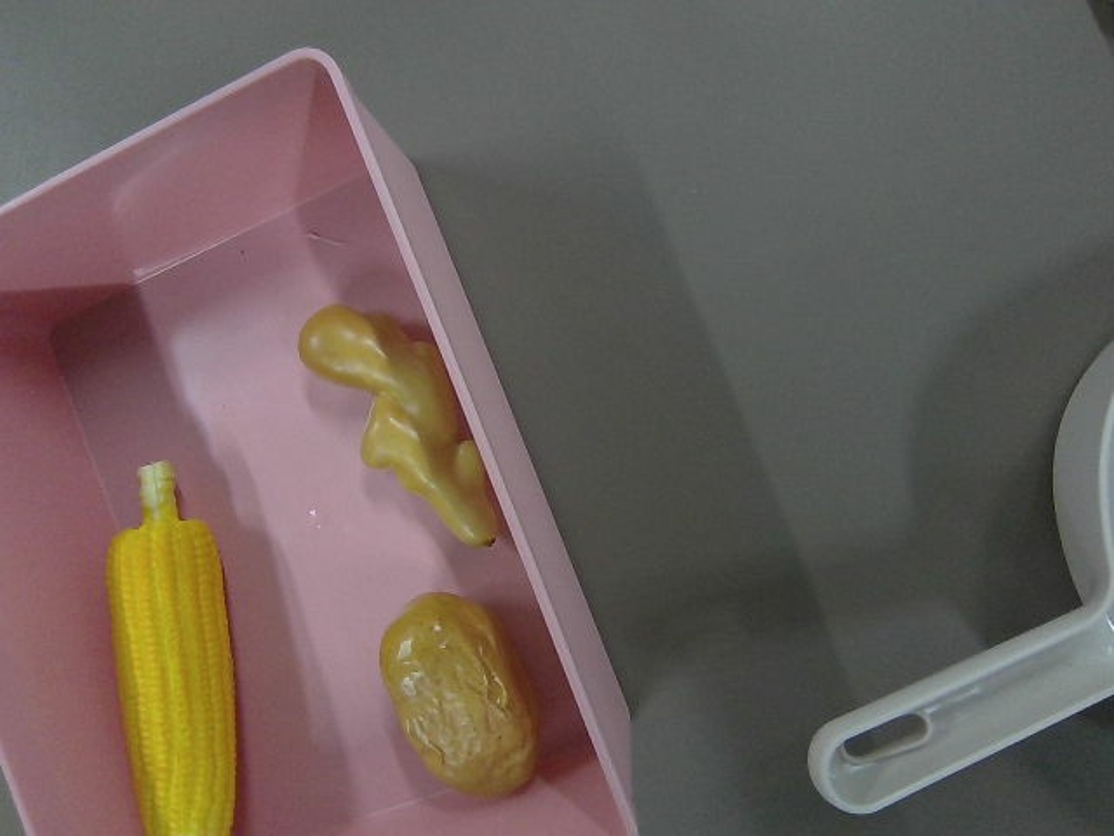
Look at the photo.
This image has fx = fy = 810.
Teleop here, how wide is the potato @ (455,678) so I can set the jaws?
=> It measures about 2.2 inches.
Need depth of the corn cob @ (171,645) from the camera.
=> 14.7 inches, roughly.
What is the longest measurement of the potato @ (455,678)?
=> It's 3.7 inches long.
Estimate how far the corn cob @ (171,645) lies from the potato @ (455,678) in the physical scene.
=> Best guess: 5.4 inches.
